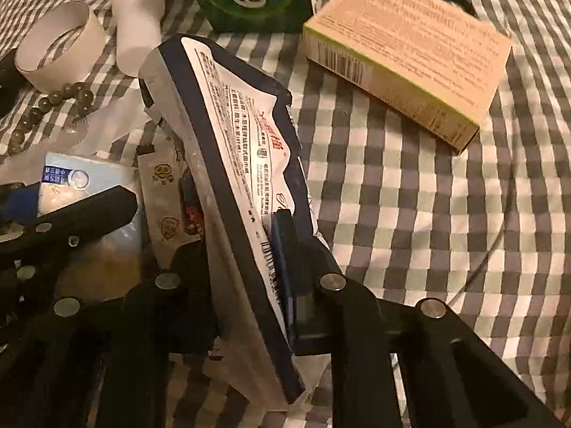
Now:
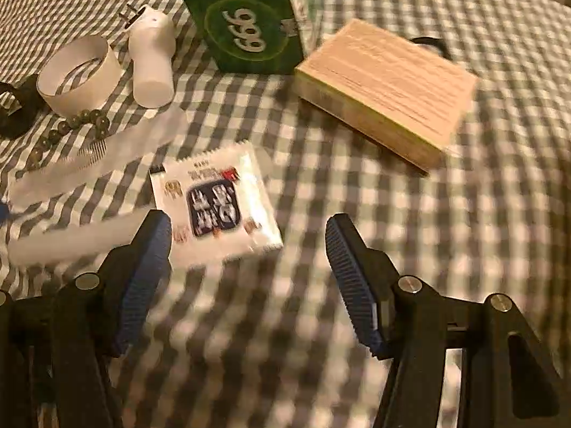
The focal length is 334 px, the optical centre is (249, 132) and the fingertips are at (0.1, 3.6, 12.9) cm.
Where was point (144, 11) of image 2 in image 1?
out of view
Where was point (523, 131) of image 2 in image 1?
[557, 103]
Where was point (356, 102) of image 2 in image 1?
[376, 65]
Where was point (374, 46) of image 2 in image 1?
[394, 0]
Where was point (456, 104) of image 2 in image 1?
[490, 69]
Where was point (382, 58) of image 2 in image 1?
[403, 14]
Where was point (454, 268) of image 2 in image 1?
[488, 264]
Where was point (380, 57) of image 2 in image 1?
[401, 13]
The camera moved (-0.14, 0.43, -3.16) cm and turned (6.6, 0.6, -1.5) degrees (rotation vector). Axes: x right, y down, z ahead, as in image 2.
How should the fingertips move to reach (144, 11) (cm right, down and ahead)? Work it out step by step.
Same point in image 1: out of view, so can't triangulate
Depth ≈ 27.0 cm
Right of the camera ≈ -9.3 cm
Down from the camera ≈ -10.7 cm
Offset = (right, down, depth) - fingertips = (-9.3, -10.7, 27.0) - (0.1, 3.6, 12.9) = (-9.4, -14.3, 14.1) cm
Would the fingertips close on that exact spot? no
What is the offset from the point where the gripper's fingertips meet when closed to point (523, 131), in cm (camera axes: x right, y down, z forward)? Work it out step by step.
Same point in image 1: (557, 103)
Lens distortion: too large to triangulate
Depth ≈ 17.0 cm
Right of the camera ≈ 18.7 cm
Down from the camera ≈ -0.1 cm
Offset = (right, down, depth) - fingertips = (18.7, -0.1, 17.0) - (0.1, 3.6, 12.9) = (18.6, -3.7, 4.1) cm
Would the fingertips close on that exact spot? no
